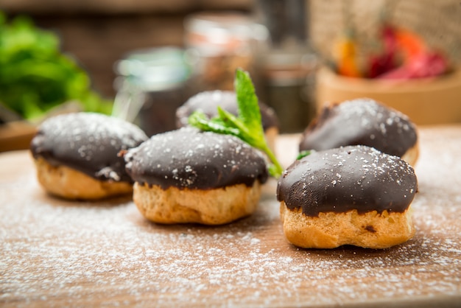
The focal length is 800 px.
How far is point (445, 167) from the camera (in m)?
0.476
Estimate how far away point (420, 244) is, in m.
0.381
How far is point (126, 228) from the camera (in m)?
0.415
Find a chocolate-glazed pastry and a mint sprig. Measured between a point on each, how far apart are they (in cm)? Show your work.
Chocolate-glazed pastry: at (195, 177), depth ≈ 39.8 cm
Mint sprig: at (241, 121), depth ≈ 42.9 cm
Offset in the image plane ≈ 3.7 cm
Depth offset = 42.9 − 39.8 = 3.1 cm
Straight-line distance = √(offset in the image plane² + depth offset²) = √(3.7² + 3.1²) = 4.8 cm
